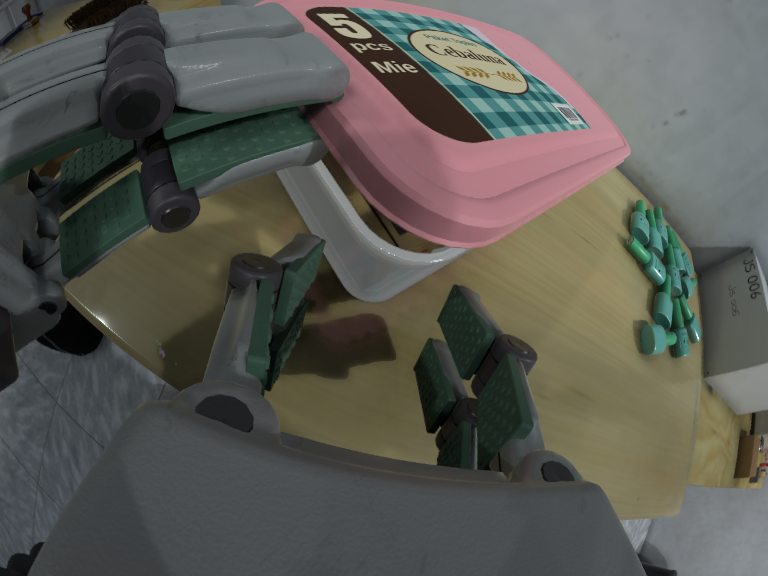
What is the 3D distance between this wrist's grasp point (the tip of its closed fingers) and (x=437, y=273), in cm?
8.2

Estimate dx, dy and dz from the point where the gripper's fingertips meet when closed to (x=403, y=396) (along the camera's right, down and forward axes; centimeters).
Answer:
(1.6, 4.5, 3.7)

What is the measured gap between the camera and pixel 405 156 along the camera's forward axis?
0.072 m

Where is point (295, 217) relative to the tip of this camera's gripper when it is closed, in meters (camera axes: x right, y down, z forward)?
(-0.051, -0.061, 0.055)

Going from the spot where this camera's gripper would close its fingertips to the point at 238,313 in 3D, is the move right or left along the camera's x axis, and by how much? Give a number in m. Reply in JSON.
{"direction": "left", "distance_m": 0.029}

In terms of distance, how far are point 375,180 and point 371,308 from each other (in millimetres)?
113

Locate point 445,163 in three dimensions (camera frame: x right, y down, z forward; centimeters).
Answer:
(1.6, -3.3, 7.6)

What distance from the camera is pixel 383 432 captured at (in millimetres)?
156

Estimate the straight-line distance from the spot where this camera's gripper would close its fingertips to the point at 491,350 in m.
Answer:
0.052

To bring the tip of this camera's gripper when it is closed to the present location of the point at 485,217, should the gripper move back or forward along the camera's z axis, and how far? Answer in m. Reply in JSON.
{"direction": "back", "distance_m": 0.056}

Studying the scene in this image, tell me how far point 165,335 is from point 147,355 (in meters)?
0.017

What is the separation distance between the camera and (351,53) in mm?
82

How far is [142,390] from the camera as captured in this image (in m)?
0.703

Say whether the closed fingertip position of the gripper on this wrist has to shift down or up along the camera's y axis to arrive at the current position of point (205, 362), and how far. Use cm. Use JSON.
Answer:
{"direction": "down", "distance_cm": 2.4}

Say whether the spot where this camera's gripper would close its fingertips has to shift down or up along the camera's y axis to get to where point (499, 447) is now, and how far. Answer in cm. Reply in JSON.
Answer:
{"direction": "down", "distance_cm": 2.1}

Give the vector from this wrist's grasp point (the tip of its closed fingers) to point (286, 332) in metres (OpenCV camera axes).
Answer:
(-0.032, 0.000, -0.018)

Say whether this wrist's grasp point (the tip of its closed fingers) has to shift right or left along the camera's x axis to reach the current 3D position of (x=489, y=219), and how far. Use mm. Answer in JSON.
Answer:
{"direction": "right", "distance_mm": 31}

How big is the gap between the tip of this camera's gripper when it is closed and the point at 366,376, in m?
0.049

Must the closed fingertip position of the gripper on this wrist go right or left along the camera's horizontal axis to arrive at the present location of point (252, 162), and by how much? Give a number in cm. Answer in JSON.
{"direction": "left", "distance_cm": 3.1}

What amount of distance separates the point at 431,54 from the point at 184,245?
6.69 inches
